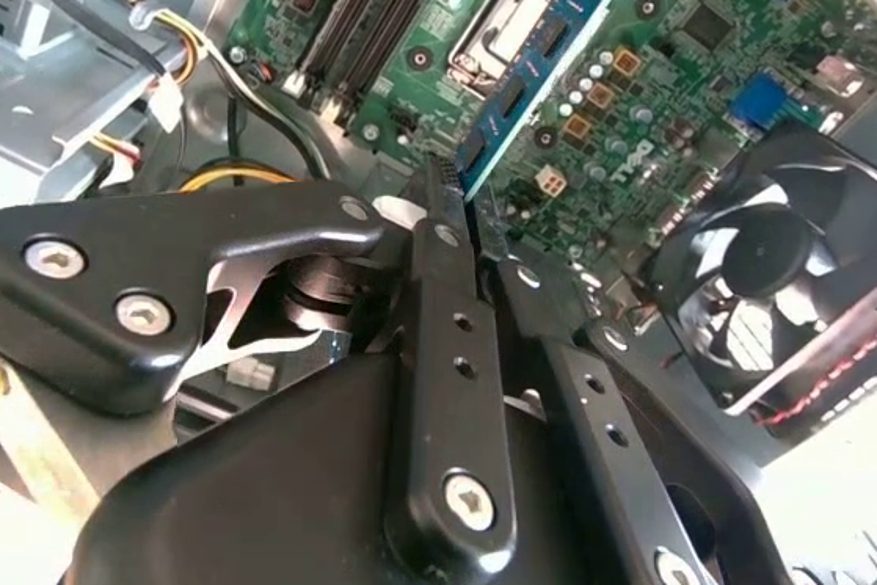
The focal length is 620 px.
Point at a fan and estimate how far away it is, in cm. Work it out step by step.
Pixel: (780, 262)
Opposite edges: (676, 333), (872, 169)
Apparent span = √((872 − 676)² + (333 − 169)²) = 256 px
Real span ≈ 9.2 cm
Distance from the camera = focal length × real span / apparent span = 620 × 9.2 / 256 = 22.3 cm
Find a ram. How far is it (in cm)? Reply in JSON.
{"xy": [553, 47], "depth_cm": 15.1}
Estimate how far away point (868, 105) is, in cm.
25.9
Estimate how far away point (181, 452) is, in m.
0.065
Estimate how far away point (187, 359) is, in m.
0.073
